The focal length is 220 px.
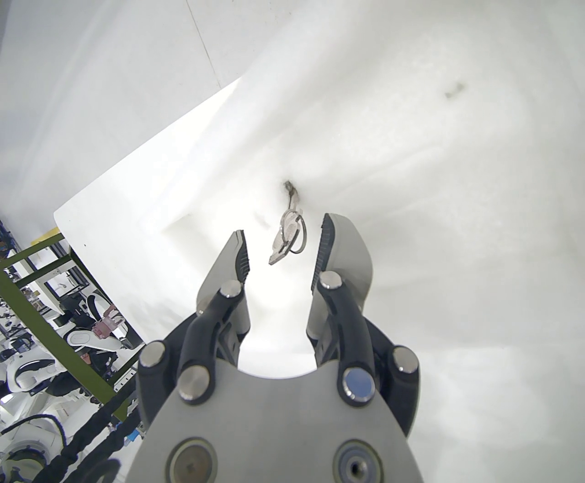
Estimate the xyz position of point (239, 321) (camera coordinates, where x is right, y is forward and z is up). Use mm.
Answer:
(-18, 83, -34)

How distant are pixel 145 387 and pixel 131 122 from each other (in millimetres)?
1319

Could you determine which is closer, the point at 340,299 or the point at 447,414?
the point at 340,299

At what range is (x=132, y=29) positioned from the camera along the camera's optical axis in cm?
78.9

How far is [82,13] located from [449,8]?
158.4 centimetres

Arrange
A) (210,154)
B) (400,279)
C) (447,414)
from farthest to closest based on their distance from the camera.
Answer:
(447,414)
(400,279)
(210,154)

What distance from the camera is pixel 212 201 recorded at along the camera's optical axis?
0.179 metres

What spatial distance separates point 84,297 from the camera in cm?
236.3

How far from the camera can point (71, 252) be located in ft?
3.386

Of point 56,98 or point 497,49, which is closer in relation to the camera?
point 497,49

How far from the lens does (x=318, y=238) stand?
0.493ft

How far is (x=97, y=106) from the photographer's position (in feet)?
3.586

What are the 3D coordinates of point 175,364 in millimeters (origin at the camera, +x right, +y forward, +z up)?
(-34, 66, -41)

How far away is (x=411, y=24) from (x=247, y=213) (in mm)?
137

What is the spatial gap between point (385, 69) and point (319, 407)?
0.124 m

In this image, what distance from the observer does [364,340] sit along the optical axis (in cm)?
6.8

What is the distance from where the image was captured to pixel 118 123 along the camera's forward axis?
106.7cm

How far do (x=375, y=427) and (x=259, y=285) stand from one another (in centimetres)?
16.5

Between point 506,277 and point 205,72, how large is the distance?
940 mm

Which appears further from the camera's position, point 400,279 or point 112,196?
point 112,196

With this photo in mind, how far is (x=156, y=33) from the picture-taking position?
0.750 metres

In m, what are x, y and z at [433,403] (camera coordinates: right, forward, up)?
(0.147, 0.198, -0.168)

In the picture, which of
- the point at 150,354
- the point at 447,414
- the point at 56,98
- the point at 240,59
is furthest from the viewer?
the point at 56,98
